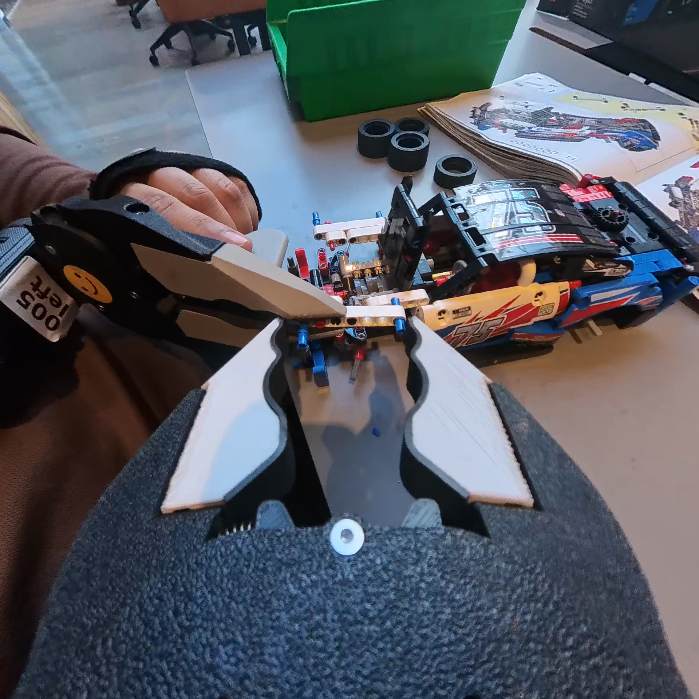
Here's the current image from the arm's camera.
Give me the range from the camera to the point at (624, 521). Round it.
roughly 16 cm
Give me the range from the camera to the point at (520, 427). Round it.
roughly 8 cm
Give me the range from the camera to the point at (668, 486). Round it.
roughly 17 cm
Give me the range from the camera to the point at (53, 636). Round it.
roughly 4 cm
